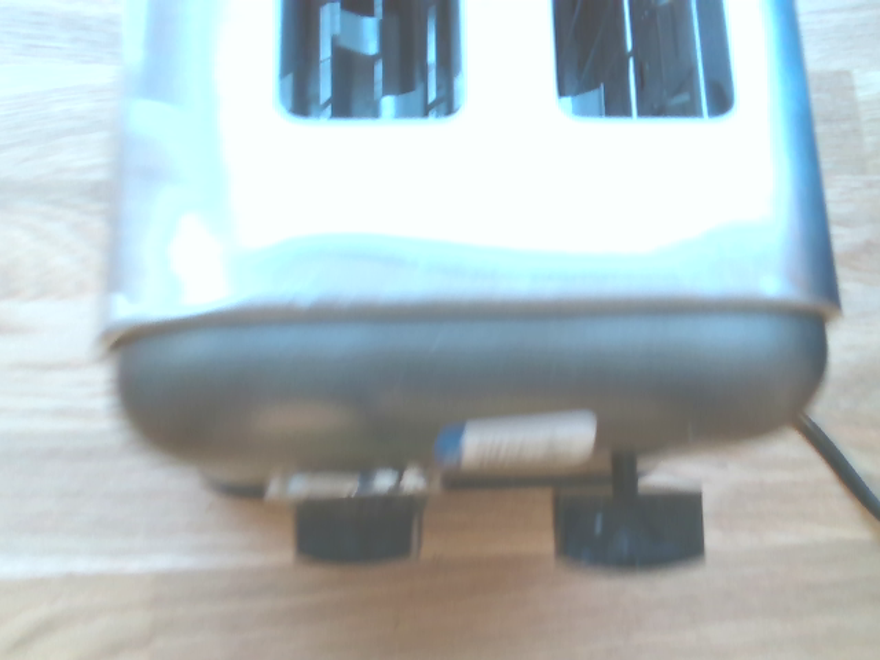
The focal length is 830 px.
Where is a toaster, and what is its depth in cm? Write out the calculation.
Position in the image: (468, 378)
Opposite edges: (110, 282), (835, 282)
Size in the image = 835 − 110 = 725 px
Real size ≈ 14.2 cm
Depth = focal length × real size ÷ size in the image = 830 × 14.2 ÷ 725 = 16.3 cm
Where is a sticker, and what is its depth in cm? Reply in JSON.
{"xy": [528, 442], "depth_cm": 16.3}
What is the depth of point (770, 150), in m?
0.169
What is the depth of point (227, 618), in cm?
30.7
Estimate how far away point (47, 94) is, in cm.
36.0
